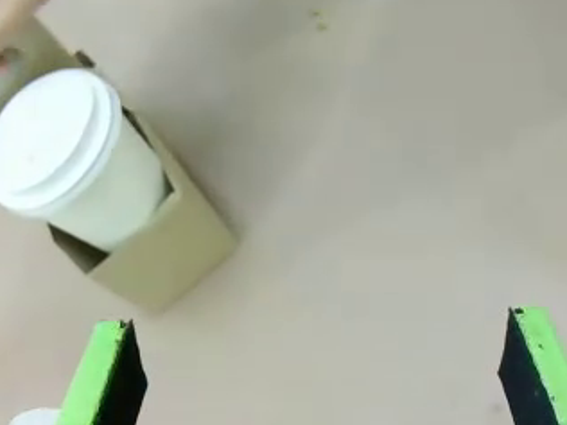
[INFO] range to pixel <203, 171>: 50.8 cm
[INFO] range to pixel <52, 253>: 52.4 cm
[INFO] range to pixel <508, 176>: 42.3 cm
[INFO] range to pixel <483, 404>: 37.1 cm
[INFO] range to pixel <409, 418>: 38.3 cm
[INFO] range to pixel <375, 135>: 47.0 cm
